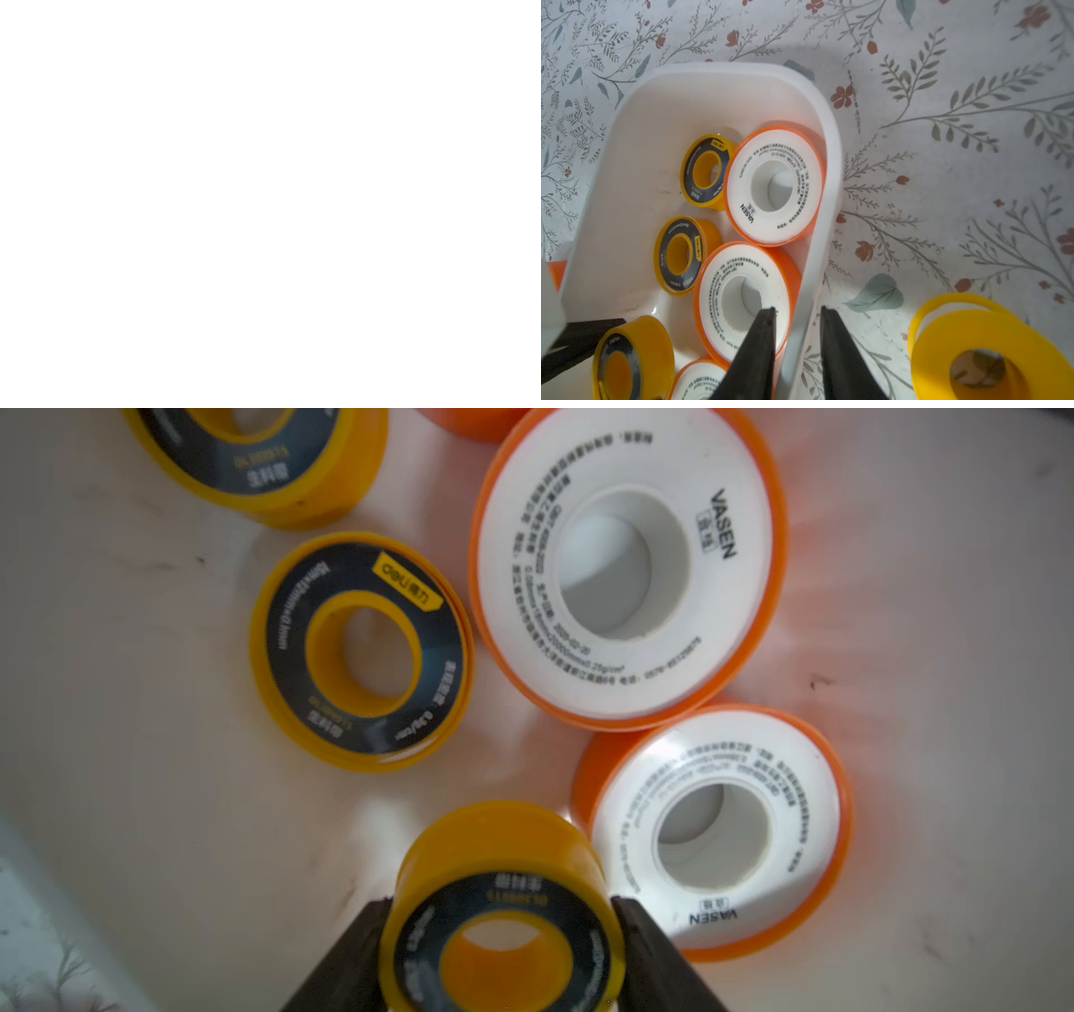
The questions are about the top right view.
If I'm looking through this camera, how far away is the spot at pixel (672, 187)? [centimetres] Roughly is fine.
19
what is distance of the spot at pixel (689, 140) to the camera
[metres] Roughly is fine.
0.18
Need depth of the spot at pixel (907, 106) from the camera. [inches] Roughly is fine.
6
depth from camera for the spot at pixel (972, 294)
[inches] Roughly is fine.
5
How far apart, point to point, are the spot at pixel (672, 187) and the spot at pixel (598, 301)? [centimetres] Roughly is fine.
9
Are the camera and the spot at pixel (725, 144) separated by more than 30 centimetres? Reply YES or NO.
NO.
